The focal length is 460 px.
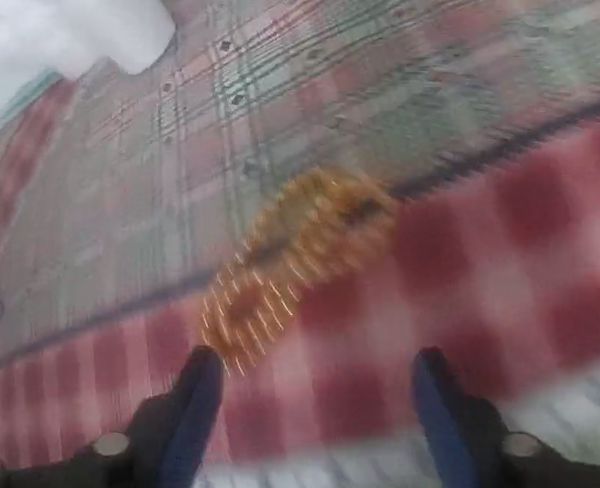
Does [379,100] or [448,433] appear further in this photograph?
[379,100]

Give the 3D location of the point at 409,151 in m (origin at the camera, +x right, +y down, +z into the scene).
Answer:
(0.044, -0.037, 0.179)

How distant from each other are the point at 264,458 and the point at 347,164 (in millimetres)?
126

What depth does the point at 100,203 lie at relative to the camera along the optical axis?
279mm

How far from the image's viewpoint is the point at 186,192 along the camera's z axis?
0.781 ft

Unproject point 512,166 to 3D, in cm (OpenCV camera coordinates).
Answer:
(7.8, -2.8, 15.4)

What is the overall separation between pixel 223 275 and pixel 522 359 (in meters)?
0.132

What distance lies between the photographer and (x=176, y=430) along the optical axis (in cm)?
8.9

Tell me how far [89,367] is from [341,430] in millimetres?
158

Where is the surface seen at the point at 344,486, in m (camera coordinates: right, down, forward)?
(0.016, 0.088, 0.148)

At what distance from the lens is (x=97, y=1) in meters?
0.248

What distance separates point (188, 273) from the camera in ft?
0.715

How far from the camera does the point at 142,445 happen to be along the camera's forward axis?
3.26 inches

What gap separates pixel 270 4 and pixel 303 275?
181 mm

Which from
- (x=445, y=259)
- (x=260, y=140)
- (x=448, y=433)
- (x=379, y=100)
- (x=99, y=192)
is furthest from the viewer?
(x=99, y=192)

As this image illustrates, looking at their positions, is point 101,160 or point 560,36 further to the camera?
point 101,160

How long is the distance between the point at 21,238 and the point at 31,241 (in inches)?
0.91

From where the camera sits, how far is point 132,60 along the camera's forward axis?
0.982 ft

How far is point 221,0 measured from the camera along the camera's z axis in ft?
0.945

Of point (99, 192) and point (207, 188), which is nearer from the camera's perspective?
point (207, 188)

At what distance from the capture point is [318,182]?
0.195 meters

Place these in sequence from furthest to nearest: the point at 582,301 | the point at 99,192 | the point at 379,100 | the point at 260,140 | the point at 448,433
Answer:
1. the point at 99,192
2. the point at 260,140
3. the point at 379,100
4. the point at 582,301
5. the point at 448,433

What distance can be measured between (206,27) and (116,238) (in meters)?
0.154
